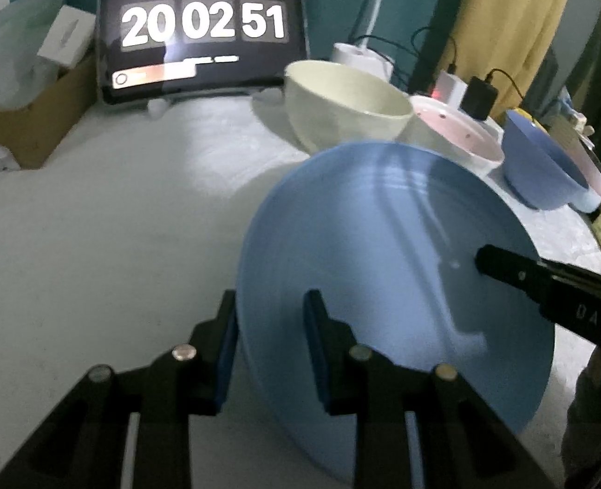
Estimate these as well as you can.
Prompt: I need to know if the spot at (106, 348) is closer than 200 mm to the camera.
Response: Yes.

Prompt: Find the real distance, not the image one, between the spot at (192, 156) and the spot at (106, 348). Tell me briefly.
Response: My estimate is 164 mm.

Prompt: Please identify which of the spot at (481, 268) and the spot at (192, 156) is nearest the camera. Tell me briefly.
Response: It looks like the spot at (481, 268) is nearer.

